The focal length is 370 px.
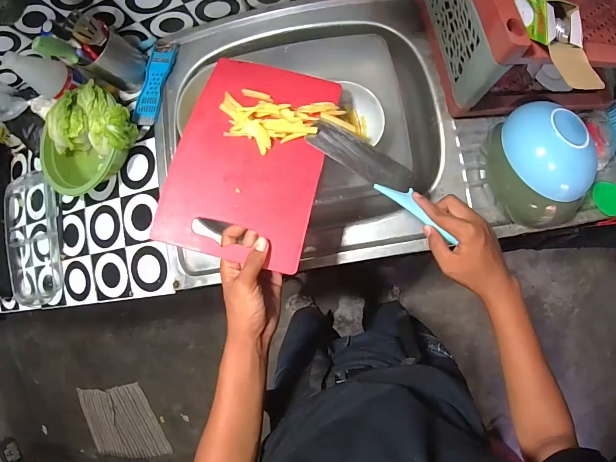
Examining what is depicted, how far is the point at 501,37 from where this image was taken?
31.6 cm

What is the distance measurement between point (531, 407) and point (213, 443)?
0.383 m

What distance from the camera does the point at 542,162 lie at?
0.481 metres

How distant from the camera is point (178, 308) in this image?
149.0 centimetres

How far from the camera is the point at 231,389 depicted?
39.3cm

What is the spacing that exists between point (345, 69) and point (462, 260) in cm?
37.7

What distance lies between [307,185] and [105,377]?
65.65 inches

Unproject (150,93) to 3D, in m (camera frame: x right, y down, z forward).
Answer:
(-0.308, -0.268, 0.637)

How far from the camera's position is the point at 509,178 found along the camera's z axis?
534 mm

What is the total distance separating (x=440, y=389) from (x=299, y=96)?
0.426 metres

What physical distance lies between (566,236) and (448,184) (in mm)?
316

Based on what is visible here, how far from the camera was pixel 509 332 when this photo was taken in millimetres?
378

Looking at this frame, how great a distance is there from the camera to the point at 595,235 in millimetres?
610

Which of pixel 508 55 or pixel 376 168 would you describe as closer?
pixel 508 55

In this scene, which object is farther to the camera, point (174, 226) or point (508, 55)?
point (174, 226)

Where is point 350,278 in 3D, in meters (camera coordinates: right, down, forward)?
(0.161, 0.180, 1.397)

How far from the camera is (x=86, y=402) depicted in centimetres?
154.0

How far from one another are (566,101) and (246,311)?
0.678m

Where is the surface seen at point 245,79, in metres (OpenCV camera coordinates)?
(-0.090, -0.212, 0.483)

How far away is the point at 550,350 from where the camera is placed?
135.6 cm
